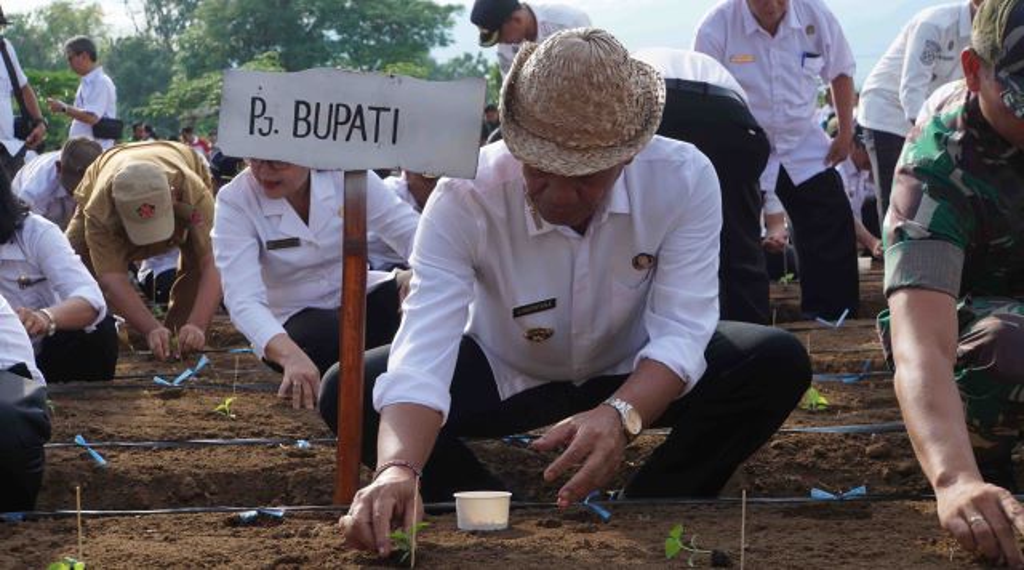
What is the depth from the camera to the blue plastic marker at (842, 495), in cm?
345.3
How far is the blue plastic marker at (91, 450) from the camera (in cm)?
439.8
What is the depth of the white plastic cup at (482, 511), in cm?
310.0
